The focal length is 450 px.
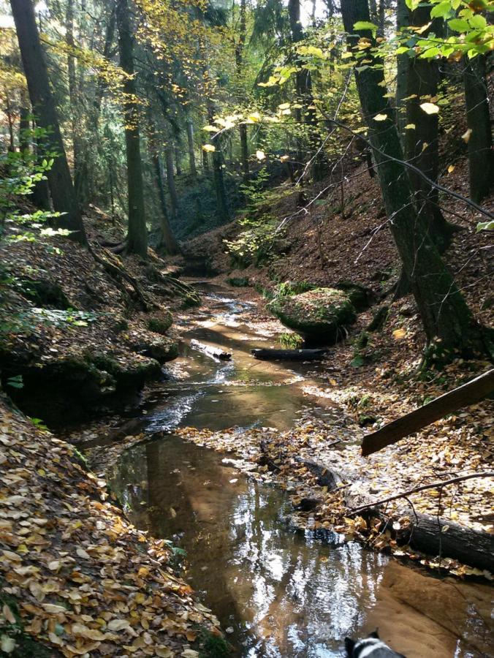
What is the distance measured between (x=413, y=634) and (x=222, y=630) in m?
1.46

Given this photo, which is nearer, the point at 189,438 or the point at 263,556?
the point at 263,556

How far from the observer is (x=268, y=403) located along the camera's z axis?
28.7 ft

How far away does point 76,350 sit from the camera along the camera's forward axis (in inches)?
305

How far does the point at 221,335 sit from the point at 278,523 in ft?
32.7

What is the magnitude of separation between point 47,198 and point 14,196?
1178 mm

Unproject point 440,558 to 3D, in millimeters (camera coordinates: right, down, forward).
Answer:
(1745, 2068, 4035)

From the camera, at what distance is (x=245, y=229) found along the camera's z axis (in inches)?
1033

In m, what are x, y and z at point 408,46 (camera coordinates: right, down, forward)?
(1.02, -1.78, 2.82)

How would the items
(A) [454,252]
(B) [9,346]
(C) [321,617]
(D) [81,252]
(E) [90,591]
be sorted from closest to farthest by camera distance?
(E) [90,591] → (C) [321,617] → (B) [9,346] → (A) [454,252] → (D) [81,252]

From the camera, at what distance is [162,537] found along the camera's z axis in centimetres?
480

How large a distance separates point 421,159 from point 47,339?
322 inches

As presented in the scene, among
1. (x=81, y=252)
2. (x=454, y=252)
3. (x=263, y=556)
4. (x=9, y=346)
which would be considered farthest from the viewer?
(x=81, y=252)

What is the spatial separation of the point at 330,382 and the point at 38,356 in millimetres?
5730

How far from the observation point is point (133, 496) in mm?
5660

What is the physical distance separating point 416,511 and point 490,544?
0.74m

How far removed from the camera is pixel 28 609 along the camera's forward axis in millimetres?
2525

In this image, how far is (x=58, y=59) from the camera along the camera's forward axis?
57.4 feet

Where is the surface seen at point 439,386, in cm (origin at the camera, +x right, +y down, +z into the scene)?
(297, 89, 690)

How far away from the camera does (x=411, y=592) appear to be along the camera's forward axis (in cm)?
382

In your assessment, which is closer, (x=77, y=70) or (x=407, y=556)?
(x=407, y=556)

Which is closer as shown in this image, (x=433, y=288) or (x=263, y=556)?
(x=263, y=556)

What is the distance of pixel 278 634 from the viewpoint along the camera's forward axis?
11.5 feet
